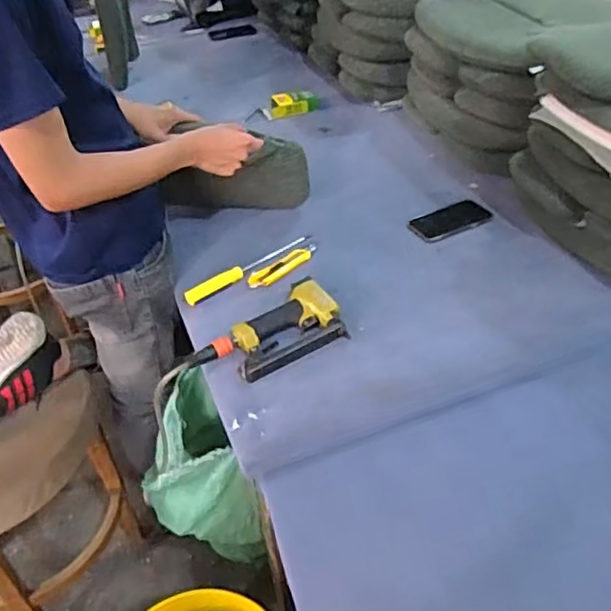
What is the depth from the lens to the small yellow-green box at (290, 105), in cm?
163.5
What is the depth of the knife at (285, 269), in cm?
112.2
